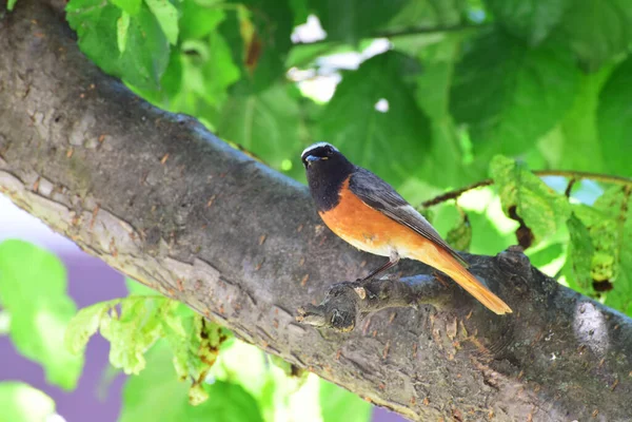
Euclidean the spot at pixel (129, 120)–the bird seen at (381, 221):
173 millimetres
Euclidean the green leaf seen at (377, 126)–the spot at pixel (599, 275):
203 millimetres
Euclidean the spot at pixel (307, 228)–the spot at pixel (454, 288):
96 millimetres
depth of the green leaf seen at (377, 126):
770 millimetres
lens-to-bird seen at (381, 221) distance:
551 millimetres
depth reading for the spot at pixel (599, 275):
640 millimetres
